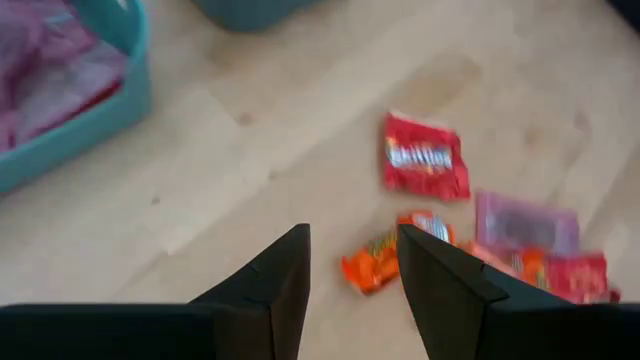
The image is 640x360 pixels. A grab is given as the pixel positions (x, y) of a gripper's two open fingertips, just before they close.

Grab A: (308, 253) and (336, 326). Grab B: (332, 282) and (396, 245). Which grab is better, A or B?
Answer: B

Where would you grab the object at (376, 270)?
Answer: [[352, 236], [385, 301]]

